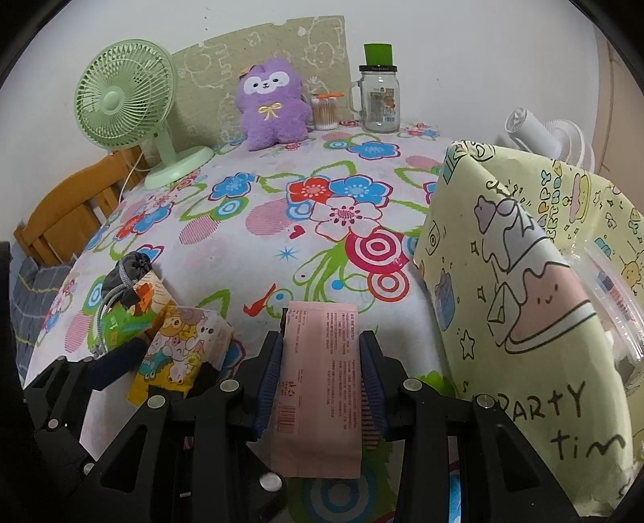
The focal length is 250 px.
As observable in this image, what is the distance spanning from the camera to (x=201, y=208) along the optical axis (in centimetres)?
29.2

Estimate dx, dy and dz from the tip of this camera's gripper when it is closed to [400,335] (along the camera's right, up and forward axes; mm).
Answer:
(49, 0, 16)

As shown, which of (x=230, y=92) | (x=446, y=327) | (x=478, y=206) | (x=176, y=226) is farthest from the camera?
(x=230, y=92)

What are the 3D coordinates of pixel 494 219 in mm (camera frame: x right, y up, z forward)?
(60, 19, 68)

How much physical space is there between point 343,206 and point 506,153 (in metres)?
0.170

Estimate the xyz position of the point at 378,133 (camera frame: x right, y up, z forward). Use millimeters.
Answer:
(115, 279, 420)

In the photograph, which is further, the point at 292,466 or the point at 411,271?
the point at 411,271

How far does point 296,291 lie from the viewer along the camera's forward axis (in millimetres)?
179

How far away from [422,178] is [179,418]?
0.323 metres

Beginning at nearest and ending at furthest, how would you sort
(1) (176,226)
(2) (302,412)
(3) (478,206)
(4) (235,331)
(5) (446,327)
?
(3) (478,206) → (2) (302,412) → (5) (446,327) → (4) (235,331) → (1) (176,226)

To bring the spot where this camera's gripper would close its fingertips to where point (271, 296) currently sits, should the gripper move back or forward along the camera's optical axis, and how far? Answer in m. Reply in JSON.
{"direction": "forward", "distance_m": 0.049}

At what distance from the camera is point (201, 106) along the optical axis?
446 mm

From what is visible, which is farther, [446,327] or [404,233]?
[404,233]

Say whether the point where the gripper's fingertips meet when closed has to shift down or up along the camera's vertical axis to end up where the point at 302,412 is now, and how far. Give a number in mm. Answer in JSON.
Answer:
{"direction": "down", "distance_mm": 24}

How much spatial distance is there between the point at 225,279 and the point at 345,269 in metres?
0.098

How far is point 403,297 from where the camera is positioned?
0.536 feet

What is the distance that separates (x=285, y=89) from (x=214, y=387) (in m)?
0.497

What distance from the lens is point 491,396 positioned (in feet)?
0.220

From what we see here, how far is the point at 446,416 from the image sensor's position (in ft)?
0.210

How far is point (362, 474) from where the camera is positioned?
0.093 metres

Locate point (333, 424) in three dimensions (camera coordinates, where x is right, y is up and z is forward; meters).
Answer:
(0.006, -0.065, 0.095)

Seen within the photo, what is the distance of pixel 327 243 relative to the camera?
209 mm

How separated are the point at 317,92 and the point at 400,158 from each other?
0.320 m

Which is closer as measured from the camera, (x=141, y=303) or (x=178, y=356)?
(x=178, y=356)

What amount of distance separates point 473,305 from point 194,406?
11.2cm

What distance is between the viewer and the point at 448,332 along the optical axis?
0.380 feet

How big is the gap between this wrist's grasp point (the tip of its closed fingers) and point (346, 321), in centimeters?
1.8
